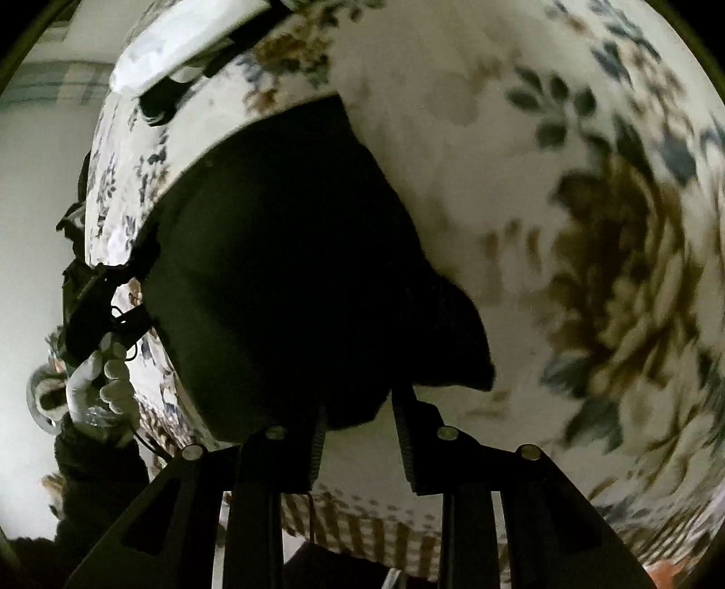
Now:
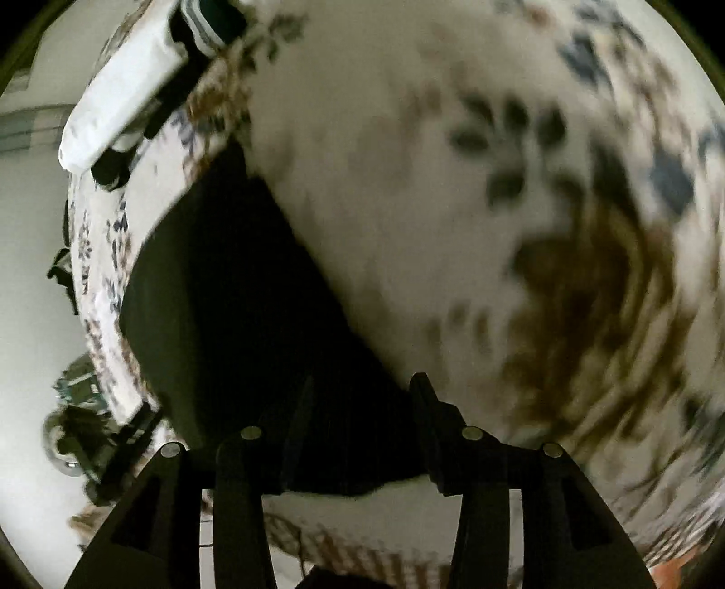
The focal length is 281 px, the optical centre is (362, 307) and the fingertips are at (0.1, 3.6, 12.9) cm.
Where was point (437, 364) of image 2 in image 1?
[494, 273]
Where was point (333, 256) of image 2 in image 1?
[402, 170]
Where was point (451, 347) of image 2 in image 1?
[505, 258]
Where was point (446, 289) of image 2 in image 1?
[502, 207]
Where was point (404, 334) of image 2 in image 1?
[463, 242]
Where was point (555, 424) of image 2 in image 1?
[593, 351]
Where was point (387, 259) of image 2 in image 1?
[451, 177]
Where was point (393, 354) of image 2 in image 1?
[451, 262]
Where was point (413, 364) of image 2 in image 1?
[470, 271]
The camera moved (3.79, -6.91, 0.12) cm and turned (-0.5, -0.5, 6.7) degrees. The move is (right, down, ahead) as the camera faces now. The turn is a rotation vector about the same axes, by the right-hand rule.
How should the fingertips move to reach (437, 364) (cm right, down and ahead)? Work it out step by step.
In image 1: (494, 273)
Lens distortion: small
With the camera's turn undone = (494, 273) rotated by (0.5, 0.5, -6.7) degrees = (492, 255)
Parallax in y = 255 - 364 = -109 px
Pixels from centre = 255 - 307 = -52 px
Depth = (focal length × move down - pixels from centre × move ahead) / parallax = (281 × (-6.91) - (-52) × 0.12) / (-109) = (-1941.71 - (-6.24)) / (-109) = -1935.47 / (-109) = 17.8 cm
Right of the camera ≈ 4.9 cm
Down from the camera ≈ 3.7 cm
Offset = (right, down, depth) - fingertips = (4.9, 3.7, 17.8) - (0.1, 3.6, 12.9) = (4.8, 0.1, 4.9) cm
Between the fingers? no
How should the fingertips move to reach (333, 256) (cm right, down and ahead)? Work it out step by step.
In image 1: (402, 170)
Lens distortion: too large to triangulate
Estimated depth ≈ 18.7 cm
Right of the camera = (x - centre x) × depth / focal length = (333 - 362) × 18.7 / 281 = -1.9 cm
Down from the camera = (y - centre y) × depth / focal length = (256 - 307) × 18.7 / 281 = -3.4 cm
Offset = (right, down, depth) - fingertips = (-1.9, -3.4, 18.7) - (0.1, 3.6, 12.9) = (-2.0, -7.0, 5.8) cm
Between the fingers? no
